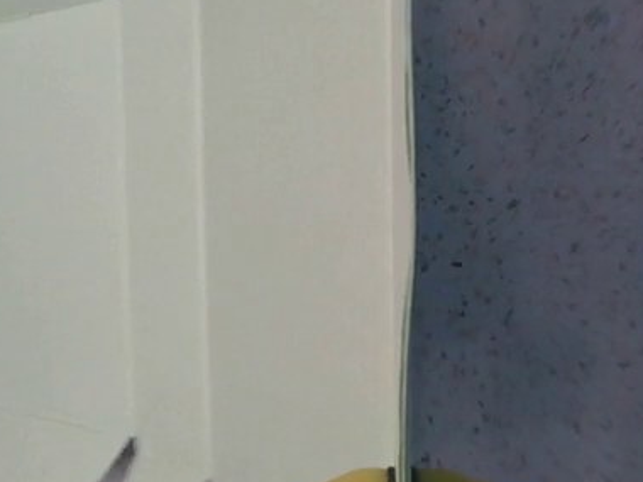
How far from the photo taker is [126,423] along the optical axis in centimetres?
20.5

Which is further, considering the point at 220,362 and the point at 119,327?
the point at 119,327

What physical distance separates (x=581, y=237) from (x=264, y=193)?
0.132m

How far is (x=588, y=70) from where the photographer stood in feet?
0.748

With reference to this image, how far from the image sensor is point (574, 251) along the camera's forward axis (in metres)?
0.227

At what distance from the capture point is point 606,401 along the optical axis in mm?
222

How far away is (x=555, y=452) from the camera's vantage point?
225 millimetres

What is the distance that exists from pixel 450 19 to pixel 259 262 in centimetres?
14.0

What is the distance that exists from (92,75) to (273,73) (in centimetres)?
9.3

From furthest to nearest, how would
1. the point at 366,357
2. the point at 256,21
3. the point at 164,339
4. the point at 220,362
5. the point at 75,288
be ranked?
the point at 75,288
the point at 164,339
the point at 220,362
the point at 256,21
the point at 366,357

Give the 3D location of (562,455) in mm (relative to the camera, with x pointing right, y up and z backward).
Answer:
(85, -76, -225)

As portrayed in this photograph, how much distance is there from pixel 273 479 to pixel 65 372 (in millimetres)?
105

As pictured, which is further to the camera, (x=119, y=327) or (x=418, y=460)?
(x=418, y=460)

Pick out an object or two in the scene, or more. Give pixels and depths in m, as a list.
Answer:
- green sheet (259, 185): 0.147 m

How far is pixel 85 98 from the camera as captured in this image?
0.212 metres

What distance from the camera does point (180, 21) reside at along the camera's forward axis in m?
0.179

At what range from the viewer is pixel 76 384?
0.219 metres

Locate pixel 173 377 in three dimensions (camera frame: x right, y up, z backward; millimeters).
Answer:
(-41, -38, -189)
